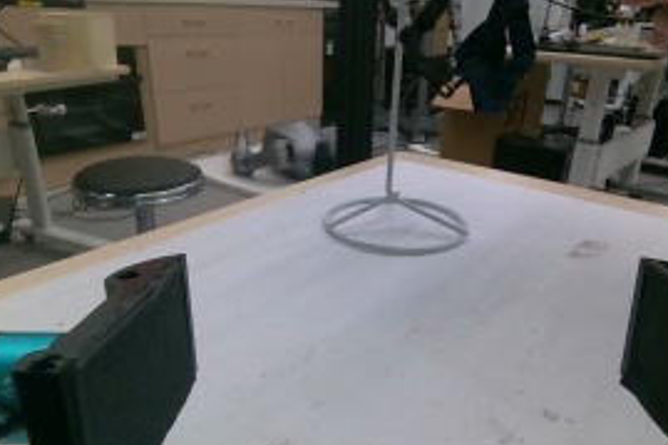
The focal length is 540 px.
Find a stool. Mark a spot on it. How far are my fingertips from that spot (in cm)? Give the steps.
Where the fingertips would meet: at (401, 293), depth: about 11.4 cm
Stool: at (130, 182), depth: about 131.8 cm
Forward = object depth - fingertip depth = 131.8 - 11.4 = 120.4 cm
Right of the fingertips: about -56.1 cm
Down from the fingertips: about -19.2 cm
Straight-line distance = sqrt(forward^2 + right^2 + down^2) = sqrt(120.4^2 + (-56.1)^2 + (-19.2)^2) = 134.2 cm
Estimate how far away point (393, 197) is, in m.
0.53
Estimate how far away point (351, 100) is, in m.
1.58
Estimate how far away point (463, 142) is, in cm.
233.7
